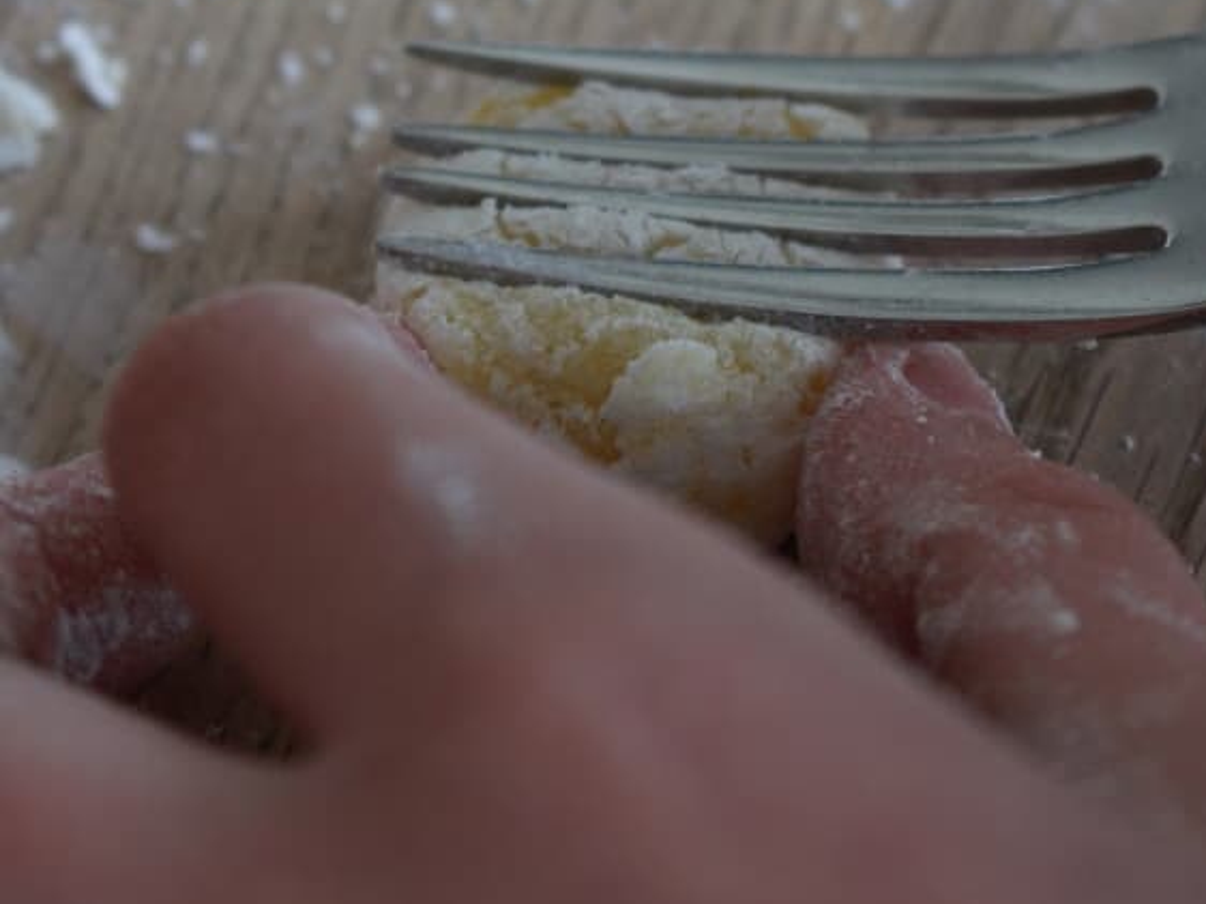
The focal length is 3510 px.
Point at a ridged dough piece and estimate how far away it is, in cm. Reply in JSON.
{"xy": [636, 348], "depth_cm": 18.0}
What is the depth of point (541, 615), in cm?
13.8
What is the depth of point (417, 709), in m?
0.138
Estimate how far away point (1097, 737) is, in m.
0.149
